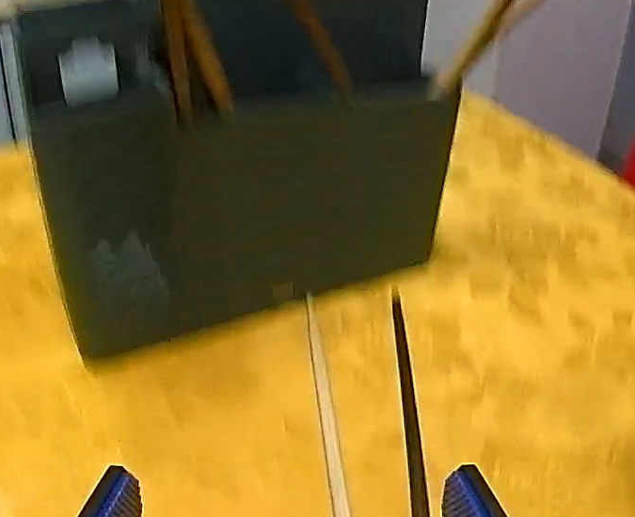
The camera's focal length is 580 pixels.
Q1. which of the dark holder at (x=249, y=200) and the pale chopstick at (x=341, y=491) does the camera see from farther away
A1. The dark holder.

Q2. Distance, the dark holder at (x=249, y=200) to the yellow tablecloth at (x=5, y=368)? Give it in centimetres.
A2. 14.9 centimeters.

Q3. How far is the yellow tablecloth at (x=5, y=368) from me, looking through this camera? Give it in centimetres.
A3. 25.8 centimeters.

